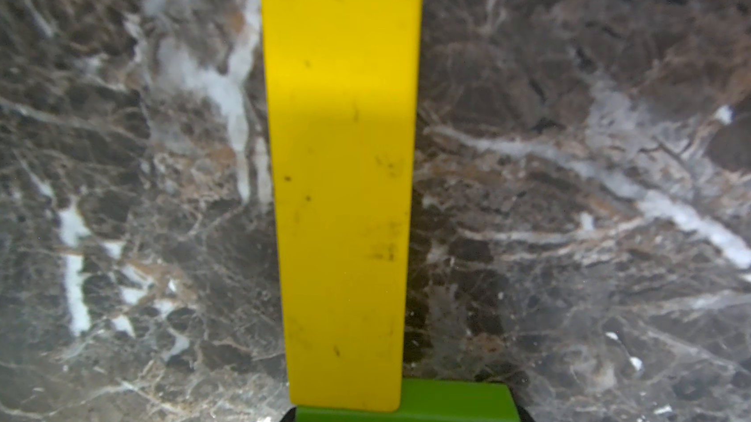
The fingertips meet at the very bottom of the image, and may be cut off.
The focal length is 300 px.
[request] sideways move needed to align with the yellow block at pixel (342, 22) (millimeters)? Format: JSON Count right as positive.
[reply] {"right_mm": -12}
